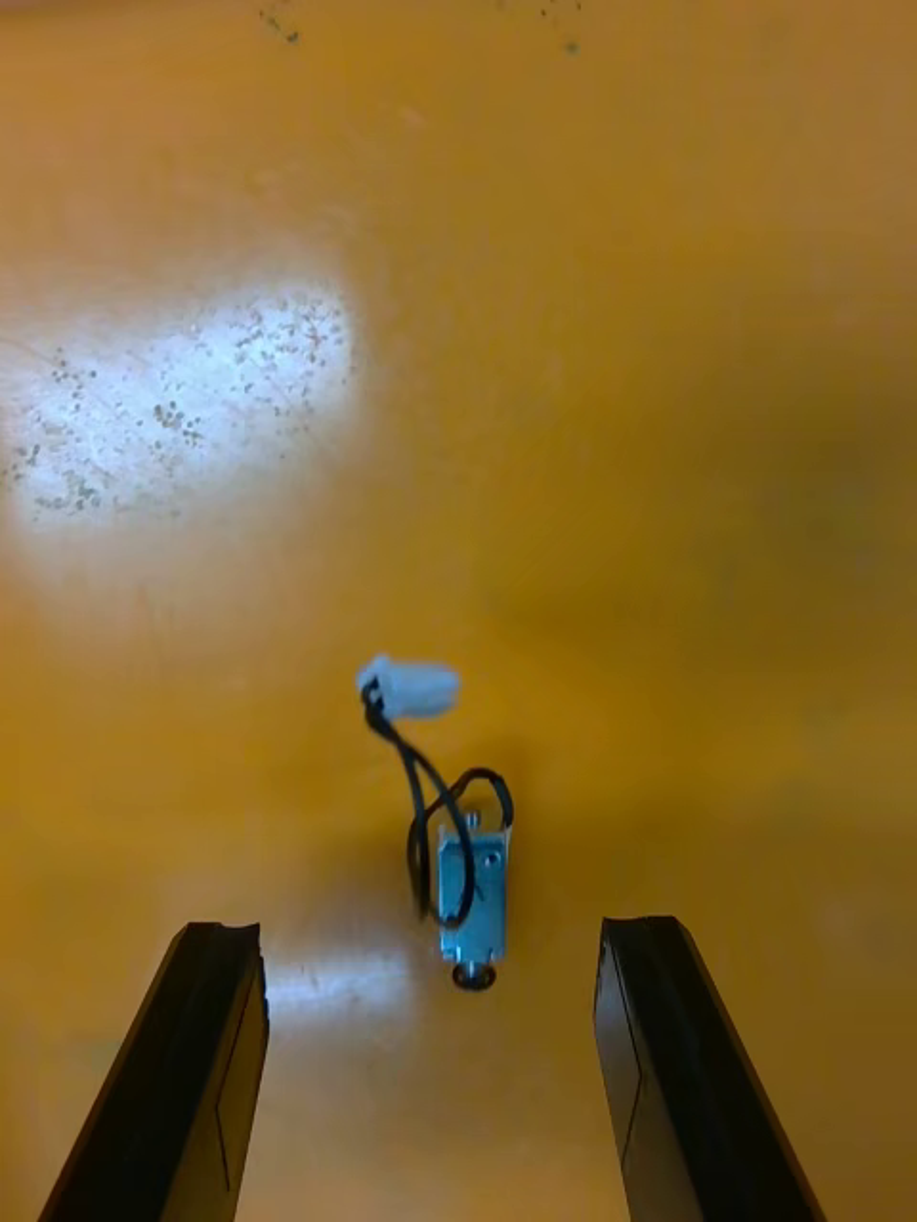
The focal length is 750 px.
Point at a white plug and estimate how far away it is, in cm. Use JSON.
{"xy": [392, 690], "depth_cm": 11.8}
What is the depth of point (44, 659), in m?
0.120
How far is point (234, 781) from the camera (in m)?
0.123
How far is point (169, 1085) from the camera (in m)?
0.073
